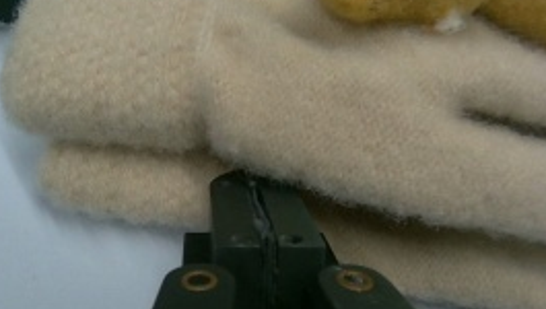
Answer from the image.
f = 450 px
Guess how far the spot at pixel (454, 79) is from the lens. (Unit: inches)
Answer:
4.0 inches.
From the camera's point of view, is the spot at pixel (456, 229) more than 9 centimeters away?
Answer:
Yes.
